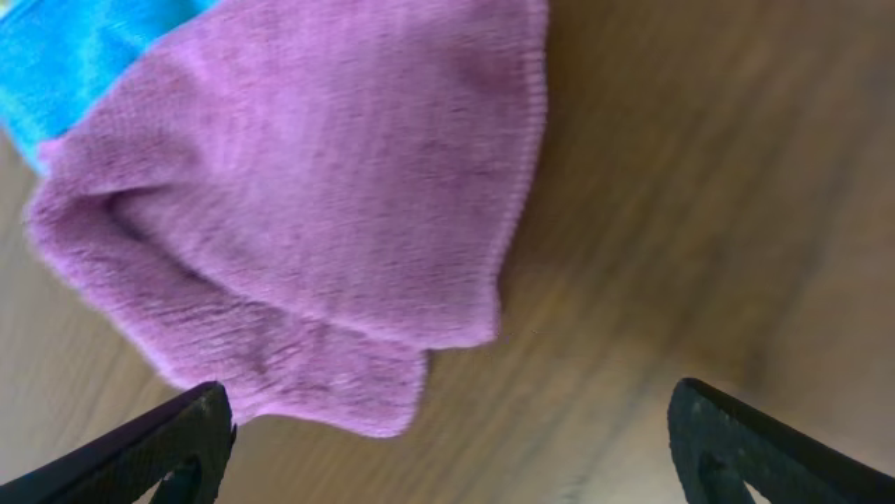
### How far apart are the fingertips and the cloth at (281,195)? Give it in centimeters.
10.3 centimeters.

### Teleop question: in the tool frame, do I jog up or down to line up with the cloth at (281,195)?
Up.

